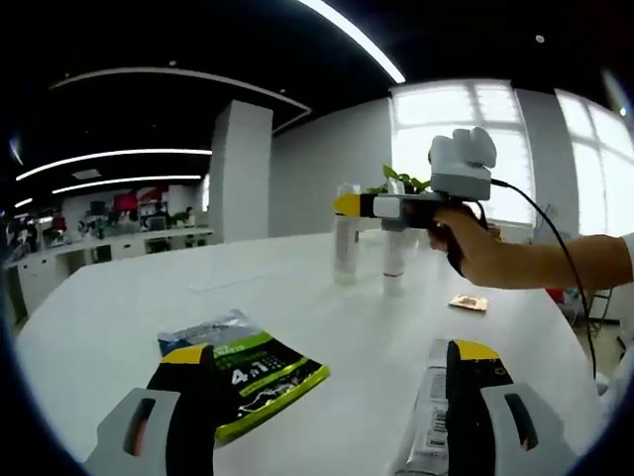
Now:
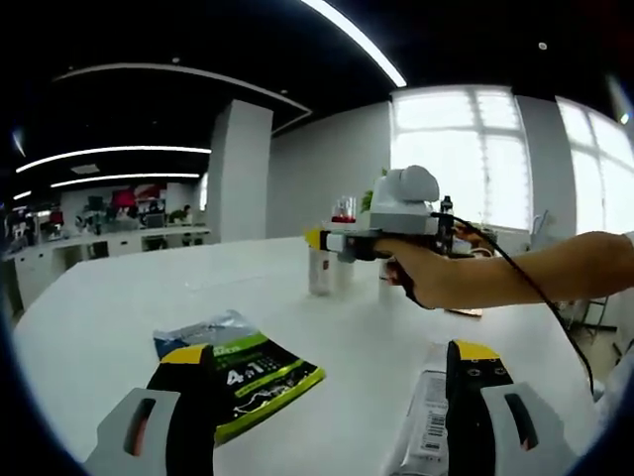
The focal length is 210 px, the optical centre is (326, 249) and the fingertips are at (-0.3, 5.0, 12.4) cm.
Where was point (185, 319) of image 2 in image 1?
[190, 320]
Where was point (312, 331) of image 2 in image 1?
[317, 329]
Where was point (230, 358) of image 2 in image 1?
[234, 357]
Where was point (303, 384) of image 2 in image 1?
[308, 382]
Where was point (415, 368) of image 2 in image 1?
[420, 364]
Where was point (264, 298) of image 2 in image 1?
[268, 298]
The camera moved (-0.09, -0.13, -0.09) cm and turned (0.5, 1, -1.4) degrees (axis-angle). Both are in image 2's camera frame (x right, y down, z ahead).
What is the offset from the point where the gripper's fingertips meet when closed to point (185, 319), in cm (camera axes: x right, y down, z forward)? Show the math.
Same point in image 1: (190, 320)
Lens distortion: too large to triangulate
Estimated depth ≈ 20.9 cm
Right of the camera ≈ -17.7 cm
Down from the camera ≈ 8.8 cm
Offset = (right, down, depth) - fingertips = (-17.7, 8.8, 20.9) - (-0.3, 5.0, 12.4) = (-17.4, 3.8, 8.5) cm
Between the fingers? no
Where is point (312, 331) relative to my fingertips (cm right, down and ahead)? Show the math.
Same point in image 1: (317, 329)
Lens distortion: small
Corrected for the turn = (317, 329) rotated by (-0.5, -1, 1.4) degrees = (311, 331)
Parallax in x = 311 - 312 = -1 px, too small to triangulate
Estimated depth ≈ 22.4 cm
Right of the camera ≈ -1.6 cm
Down from the camera ≈ 9.3 cm
Offset = (right, down, depth) - fingertips = (-1.6, 9.3, 22.4) - (-0.3, 5.0, 12.4) = (-1.3, 4.3, 10.0) cm
Between the fingers? no
